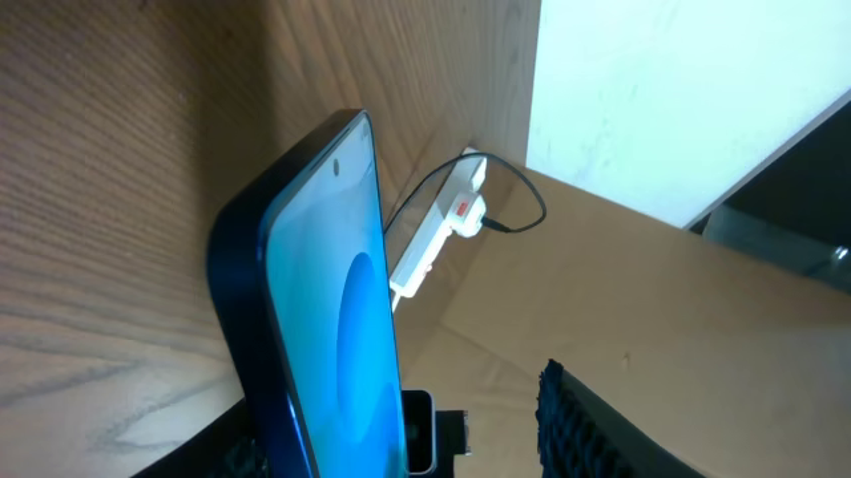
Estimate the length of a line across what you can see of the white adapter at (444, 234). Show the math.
Actual size ~ 20.3 cm
Endpoints: (409, 297), (486, 163)
Size in pixels = sqrt((486 - 409)**2 + (297 - 163)**2) = 155 px
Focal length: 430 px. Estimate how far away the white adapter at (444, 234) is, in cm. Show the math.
Depth = focal length * actual size / size in pixels = 430 * 20.3 / 155 = 56.3 cm
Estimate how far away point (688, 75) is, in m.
0.539
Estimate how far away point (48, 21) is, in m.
0.134
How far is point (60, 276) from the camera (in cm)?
17.4
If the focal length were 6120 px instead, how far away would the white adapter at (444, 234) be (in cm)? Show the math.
Depth = focal length * actual size / size in pixels = 6120 * 20.3 / 155 = 801.5 cm
